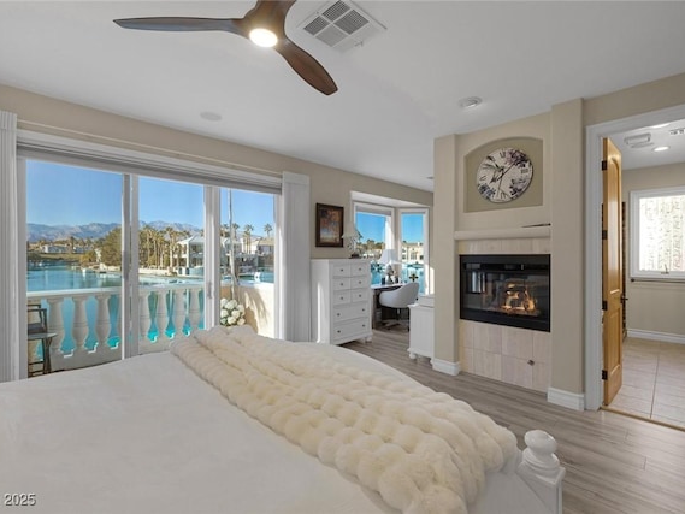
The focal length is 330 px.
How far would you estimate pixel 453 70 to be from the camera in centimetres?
221

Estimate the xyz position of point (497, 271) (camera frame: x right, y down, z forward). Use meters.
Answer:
(1.52, 0.14, 3.14)

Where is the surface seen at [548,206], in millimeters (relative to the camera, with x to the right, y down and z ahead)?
(1809, -443, 2812)

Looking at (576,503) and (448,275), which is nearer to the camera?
(576,503)

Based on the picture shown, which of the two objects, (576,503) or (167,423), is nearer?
(167,423)

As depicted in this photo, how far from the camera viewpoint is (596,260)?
2528 mm

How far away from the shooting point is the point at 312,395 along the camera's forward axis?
1.11 m

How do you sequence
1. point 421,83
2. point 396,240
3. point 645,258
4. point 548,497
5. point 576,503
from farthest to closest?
point 396,240 > point 645,258 > point 421,83 > point 576,503 > point 548,497

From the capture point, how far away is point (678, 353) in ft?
12.6

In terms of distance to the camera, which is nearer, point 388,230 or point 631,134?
point 631,134

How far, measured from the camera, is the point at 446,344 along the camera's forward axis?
3440 mm

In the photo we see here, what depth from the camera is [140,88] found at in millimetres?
2509

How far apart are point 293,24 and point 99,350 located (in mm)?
3153

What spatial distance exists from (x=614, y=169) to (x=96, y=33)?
12.8 feet

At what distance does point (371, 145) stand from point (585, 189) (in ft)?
7.04

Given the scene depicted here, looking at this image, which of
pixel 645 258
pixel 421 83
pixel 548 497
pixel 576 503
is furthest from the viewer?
pixel 645 258

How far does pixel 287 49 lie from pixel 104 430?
163 cm

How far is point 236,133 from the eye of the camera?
3409mm

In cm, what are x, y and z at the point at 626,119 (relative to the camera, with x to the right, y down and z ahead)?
(216, -104, 242)

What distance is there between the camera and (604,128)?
251 centimetres

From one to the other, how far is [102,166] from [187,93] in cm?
101

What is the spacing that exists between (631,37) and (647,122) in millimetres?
799

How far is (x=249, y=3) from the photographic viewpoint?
1669mm
